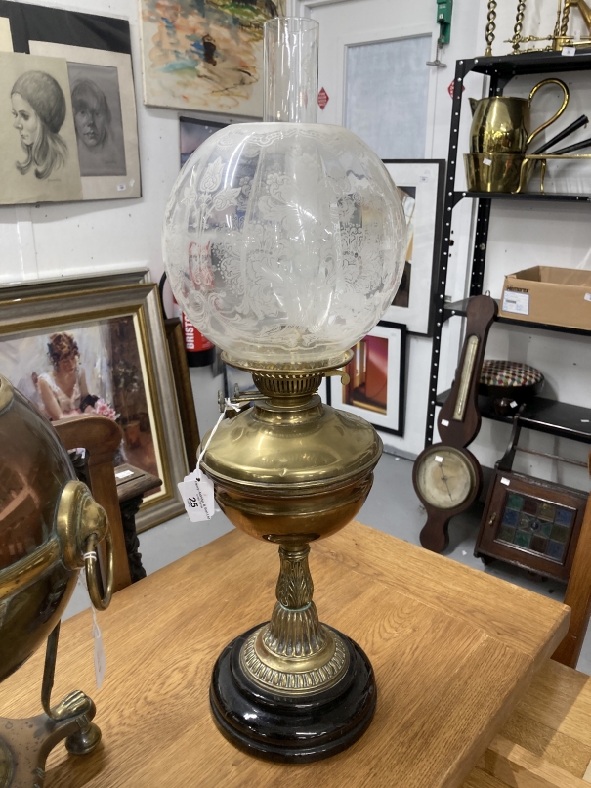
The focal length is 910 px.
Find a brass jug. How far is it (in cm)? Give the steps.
Position in the image: (507, 121)
Opposite edges: (470, 140), (568, 92)
Size in pixels = sqrt((568 - 470)**2 + (140 - 92)**2) = 109 px
Actual size ~ 21.6 cm
Depth = focal length * actual size / size in pixels = 910 * 21.6 / 109 = 180.3 cm
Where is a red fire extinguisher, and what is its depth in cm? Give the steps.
Position in the image: (194, 341)
Opposite edges: (173, 300), (206, 366)
Size in pixels = sqrt((206 - 173)**2 + (366 - 300)**2) = 74 px
Actual size ~ 19.2 cm
Depth = focal length * actual size / size in pixels = 910 * 19.2 / 74 = 236.1 cm
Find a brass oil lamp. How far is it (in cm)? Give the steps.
Position in the image: (292, 328)
Opposite edges: (280, 18), (292, 757)
Size in pixels = sqrt((292 - 280)**2 + (757 - 18)**2) = 739 px
Actual size ~ 67.0 cm
Depth = focal length * actual size / size in pixels = 910 * 67.0 / 739 = 82.5 cm
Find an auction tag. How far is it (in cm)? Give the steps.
Position in the image: (98, 650)
Opposite edges: (91, 603), (100, 688)
Size in pixels = sqrt((100 - 91)**2 + (688 - 603)**2) = 85 px
Actual size ~ 7.5 cm
Depth = focal length * actual size / size in pixels = 910 * 7.5 / 85 = 80.3 cm
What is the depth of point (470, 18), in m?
2.078
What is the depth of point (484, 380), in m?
2.012
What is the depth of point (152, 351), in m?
2.215
